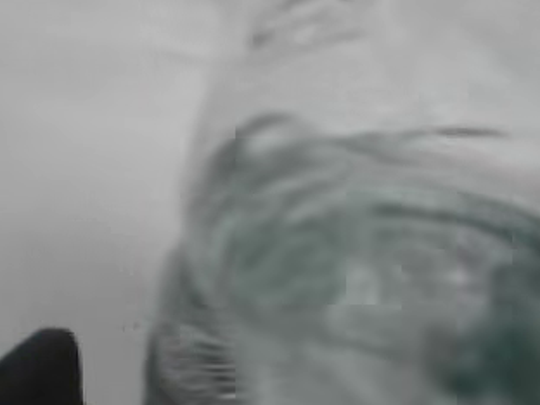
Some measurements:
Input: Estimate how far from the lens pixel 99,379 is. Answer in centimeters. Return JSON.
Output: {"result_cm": 16.9}
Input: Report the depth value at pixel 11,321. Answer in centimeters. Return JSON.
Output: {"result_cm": 17.8}
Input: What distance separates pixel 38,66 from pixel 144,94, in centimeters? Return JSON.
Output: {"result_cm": 3.4}
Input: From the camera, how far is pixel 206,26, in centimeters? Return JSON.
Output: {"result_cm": 31.5}
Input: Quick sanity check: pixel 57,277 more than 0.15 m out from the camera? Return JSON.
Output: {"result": true}
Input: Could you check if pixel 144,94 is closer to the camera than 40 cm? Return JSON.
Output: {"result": true}
